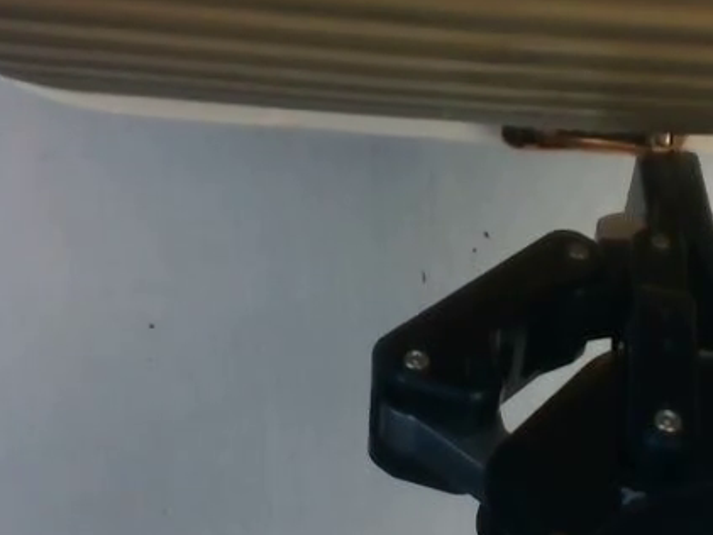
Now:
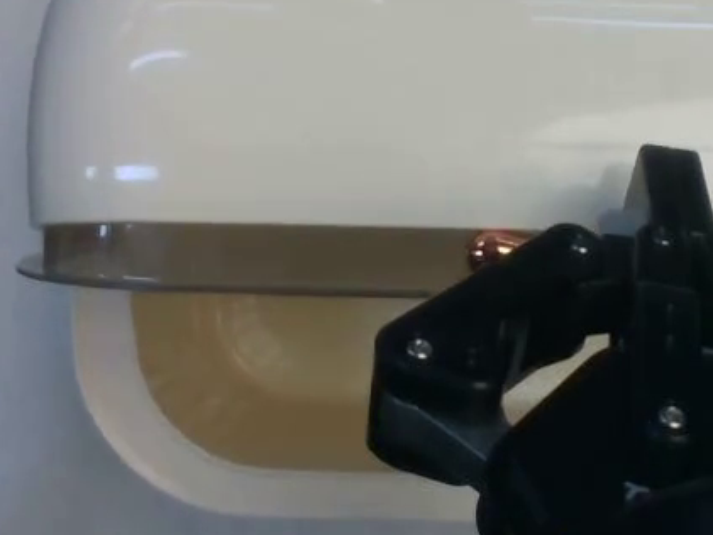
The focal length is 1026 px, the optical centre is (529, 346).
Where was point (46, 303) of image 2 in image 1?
out of view
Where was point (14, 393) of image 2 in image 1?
out of view
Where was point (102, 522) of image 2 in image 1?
out of view
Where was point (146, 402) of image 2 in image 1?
out of view
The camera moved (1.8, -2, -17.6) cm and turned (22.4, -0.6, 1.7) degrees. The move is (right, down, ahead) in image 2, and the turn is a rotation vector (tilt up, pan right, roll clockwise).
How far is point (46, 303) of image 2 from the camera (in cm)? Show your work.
Same point in image 1: out of view, so can't triangulate
Depth ≈ 54.1 cm
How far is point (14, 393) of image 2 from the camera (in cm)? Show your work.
Same point in image 1: out of view, so can't triangulate
Depth ≈ 54.8 cm
